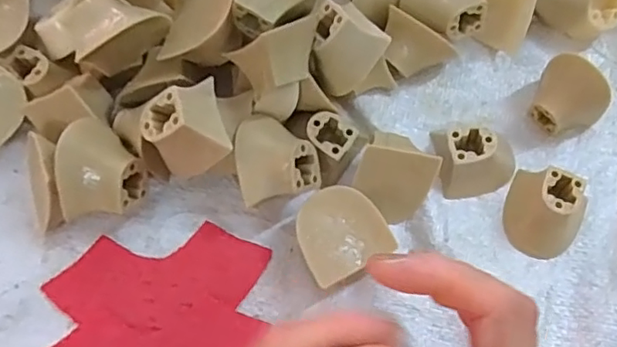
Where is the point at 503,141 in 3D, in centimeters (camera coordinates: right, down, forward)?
(11.5, -1.9, 33.4)

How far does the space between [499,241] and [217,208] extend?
156 mm

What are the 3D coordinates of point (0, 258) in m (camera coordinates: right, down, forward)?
(-0.157, 0.044, 0.313)

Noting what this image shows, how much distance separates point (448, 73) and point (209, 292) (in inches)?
7.47

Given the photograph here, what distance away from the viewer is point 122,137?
316 millimetres

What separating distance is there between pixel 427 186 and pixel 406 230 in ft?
0.09

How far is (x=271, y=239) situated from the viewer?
31.5 centimetres

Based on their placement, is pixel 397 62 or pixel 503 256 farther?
pixel 397 62

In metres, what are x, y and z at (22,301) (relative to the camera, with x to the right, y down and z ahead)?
(-0.143, 0.064, 0.305)

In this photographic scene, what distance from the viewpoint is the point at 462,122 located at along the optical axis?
1.116 ft

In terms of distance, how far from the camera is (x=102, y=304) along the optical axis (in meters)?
0.30

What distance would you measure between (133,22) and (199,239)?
0.11 metres

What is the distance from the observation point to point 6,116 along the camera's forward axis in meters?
0.32

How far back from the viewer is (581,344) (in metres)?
0.29

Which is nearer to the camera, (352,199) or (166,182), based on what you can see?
(352,199)

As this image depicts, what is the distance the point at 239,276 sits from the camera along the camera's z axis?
30.8cm

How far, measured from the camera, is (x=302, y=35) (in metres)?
0.29

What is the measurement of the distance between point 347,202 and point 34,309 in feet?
0.55

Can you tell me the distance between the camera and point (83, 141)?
0.29 meters

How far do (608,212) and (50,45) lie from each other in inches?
12.89

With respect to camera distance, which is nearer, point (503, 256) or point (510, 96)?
point (503, 256)
